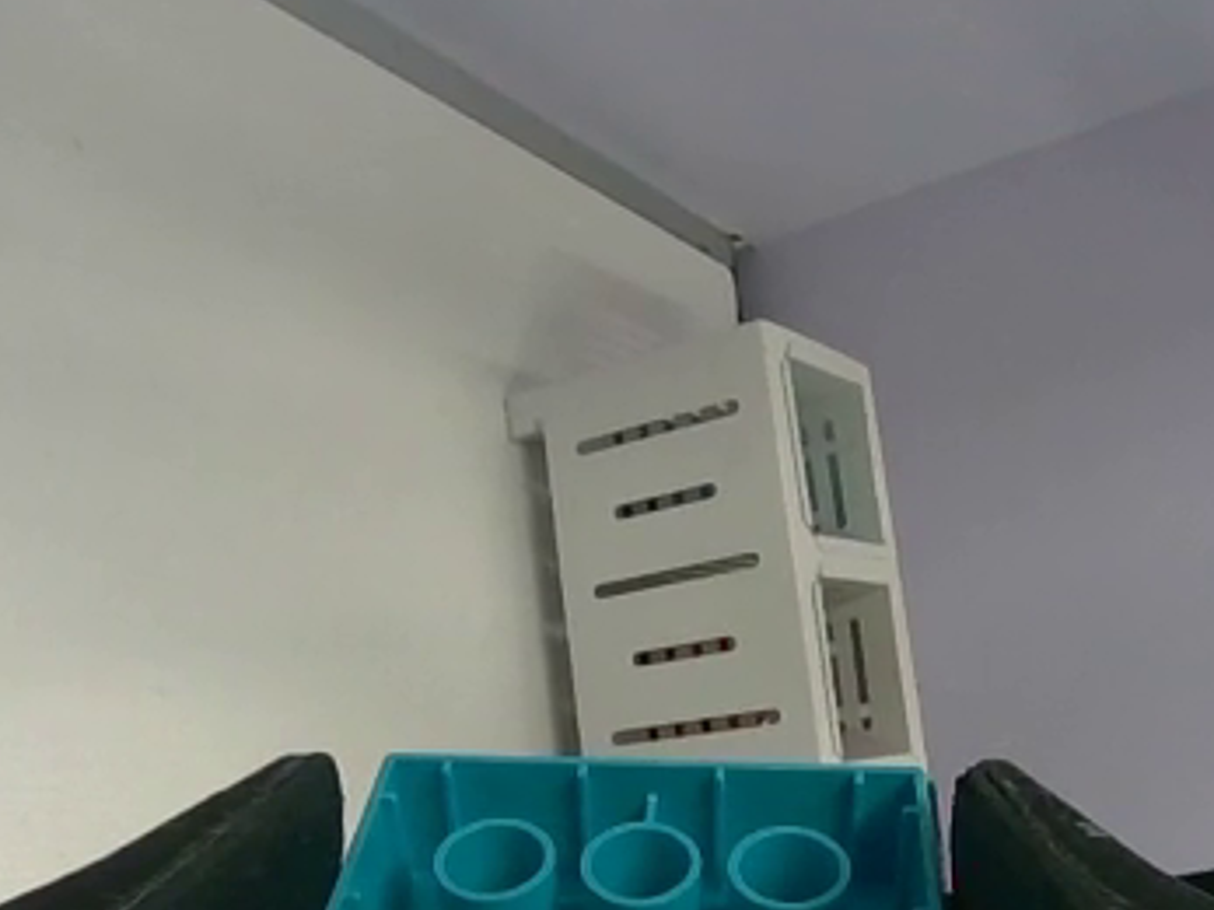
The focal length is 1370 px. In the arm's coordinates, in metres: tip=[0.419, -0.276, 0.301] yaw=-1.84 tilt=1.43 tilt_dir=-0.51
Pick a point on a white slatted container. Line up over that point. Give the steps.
White slatted container: at (718, 477)
Where the gripper would land: (631, 786)
Error right in the image ≈ 0.294 m
Error up in the image ≈ 0.227 m
Image right, in the arm's axes = (cos(yaw), sin(yaw)) = (cos(-1.84), sin(-1.84)) = (-0.266, -0.964)
Image up, in the arm's axes = (-sin(yaw), cos(yaw)) = (0.964, -0.266)
Move = error right × image right + error up × image up = 0.294 × (-0.266, -0.964) + 0.227 × (0.964, -0.266) = (0.141, -0.344) m
Goal = tip + move = (0.419, -0.276) + (0.141, -0.344) = (0.560, -0.620) m
Length of the move = √(0.141² + (-0.344)²) = 0.372 m
Lined up before the move (within 0.02 m)? 0.372 ≥ 0.02, so no
